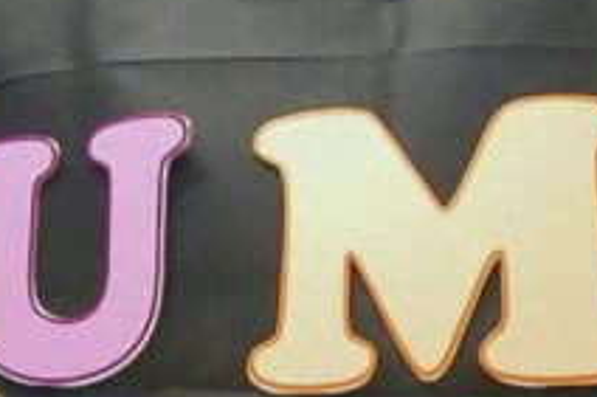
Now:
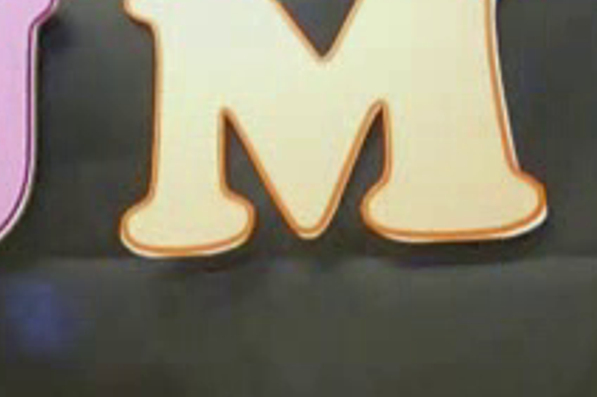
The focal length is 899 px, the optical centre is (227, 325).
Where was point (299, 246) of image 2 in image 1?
[419, 388]
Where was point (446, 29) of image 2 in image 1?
[560, 182]
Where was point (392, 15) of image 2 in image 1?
[509, 167]
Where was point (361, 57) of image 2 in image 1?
[480, 207]
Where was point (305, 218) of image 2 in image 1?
[425, 361]
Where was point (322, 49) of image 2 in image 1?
[443, 198]
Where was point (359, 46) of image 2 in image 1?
[478, 196]
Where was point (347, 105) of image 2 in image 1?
[467, 254]
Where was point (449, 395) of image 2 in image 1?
out of view
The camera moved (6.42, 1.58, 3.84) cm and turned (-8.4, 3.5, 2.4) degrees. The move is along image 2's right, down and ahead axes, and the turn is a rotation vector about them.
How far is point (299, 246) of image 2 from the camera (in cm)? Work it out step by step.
Match in image 1: (419, 388)
Lens distortion: too large to triangulate
Depth by eye ≈ 78.4 cm
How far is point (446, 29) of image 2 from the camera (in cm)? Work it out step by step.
Match in image 1: (560, 182)
Lens distortion: too large to triangulate
Depth by eye ≈ 75.1 cm
